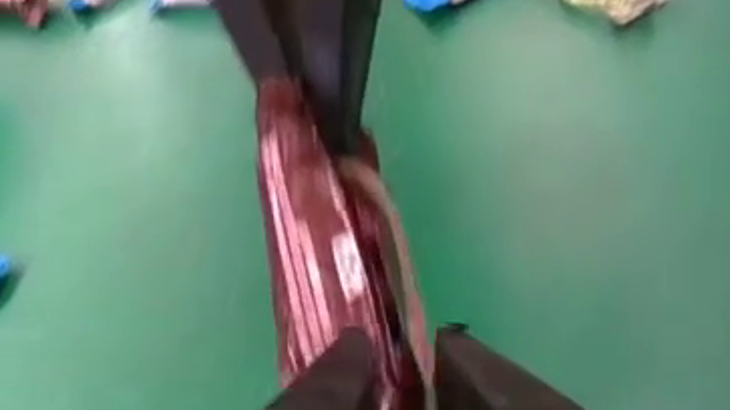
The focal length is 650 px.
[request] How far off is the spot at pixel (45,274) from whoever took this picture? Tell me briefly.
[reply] Maybe 10.5in.
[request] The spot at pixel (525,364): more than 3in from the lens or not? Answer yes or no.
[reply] Yes.
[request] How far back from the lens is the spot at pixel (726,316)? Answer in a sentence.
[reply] It's 7.2in away.
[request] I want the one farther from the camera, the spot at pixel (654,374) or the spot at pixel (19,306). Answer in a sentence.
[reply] It's the spot at pixel (19,306).
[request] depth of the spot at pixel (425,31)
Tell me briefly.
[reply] Roughly 12.2in.
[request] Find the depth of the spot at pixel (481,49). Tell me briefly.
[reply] 11.4in.
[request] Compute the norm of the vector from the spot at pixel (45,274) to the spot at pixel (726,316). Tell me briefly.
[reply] Close to 9.8in.
